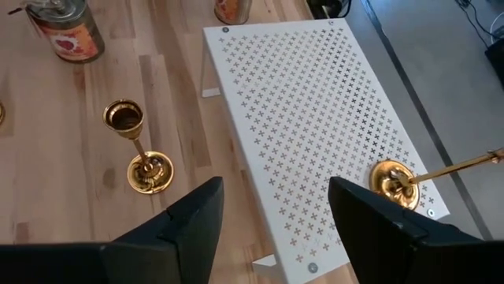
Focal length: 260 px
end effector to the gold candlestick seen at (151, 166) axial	25 centimetres.
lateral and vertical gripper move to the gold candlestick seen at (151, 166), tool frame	17 centimetres left and 11 centimetres down.
